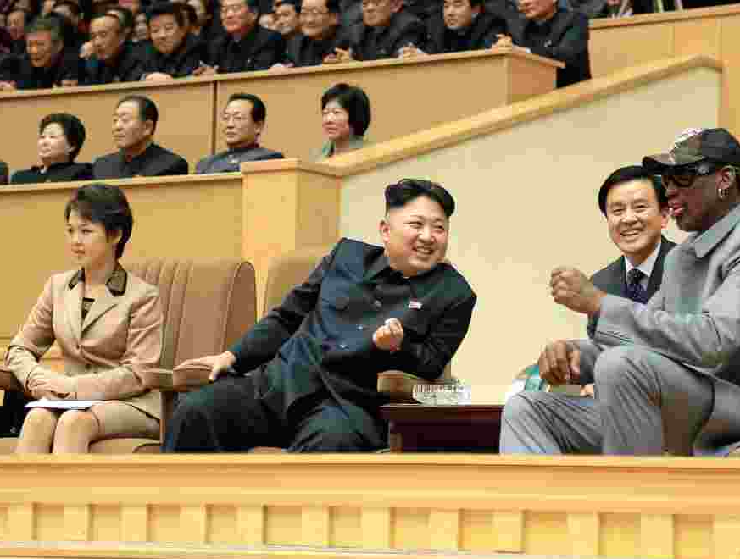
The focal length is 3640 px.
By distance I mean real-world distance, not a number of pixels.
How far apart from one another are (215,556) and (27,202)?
24.9 feet

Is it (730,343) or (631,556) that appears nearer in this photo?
(631,556)

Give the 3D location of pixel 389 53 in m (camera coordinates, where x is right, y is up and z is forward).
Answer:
(0.09, 1.00, 16.08)

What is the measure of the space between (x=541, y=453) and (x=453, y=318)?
146cm

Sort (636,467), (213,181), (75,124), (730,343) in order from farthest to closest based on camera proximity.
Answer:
(75,124) > (213,181) > (730,343) > (636,467)

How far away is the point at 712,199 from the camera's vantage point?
6.50m

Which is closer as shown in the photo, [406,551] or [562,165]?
[406,551]

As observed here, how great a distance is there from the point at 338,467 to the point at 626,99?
877cm

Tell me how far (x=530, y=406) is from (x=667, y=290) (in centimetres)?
36

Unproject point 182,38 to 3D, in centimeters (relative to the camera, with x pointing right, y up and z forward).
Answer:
(-91, 118, 1776)

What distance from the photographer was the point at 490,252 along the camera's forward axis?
12397 mm

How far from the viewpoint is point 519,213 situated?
41.7ft

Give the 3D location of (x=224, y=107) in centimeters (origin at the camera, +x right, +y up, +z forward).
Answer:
(-62, 73, 1538)

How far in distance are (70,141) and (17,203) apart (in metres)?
1.04

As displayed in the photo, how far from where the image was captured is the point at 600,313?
620 centimetres

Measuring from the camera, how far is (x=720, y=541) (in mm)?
4716

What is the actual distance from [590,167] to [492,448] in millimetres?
5665

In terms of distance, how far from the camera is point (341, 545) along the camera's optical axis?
5.27 metres

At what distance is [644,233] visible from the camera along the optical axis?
783 centimetres

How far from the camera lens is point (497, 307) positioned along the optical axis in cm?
1232

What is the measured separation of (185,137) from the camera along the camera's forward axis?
15.4m

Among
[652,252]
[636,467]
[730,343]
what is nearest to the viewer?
[636,467]

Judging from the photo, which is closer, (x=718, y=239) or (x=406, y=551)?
(x=406, y=551)
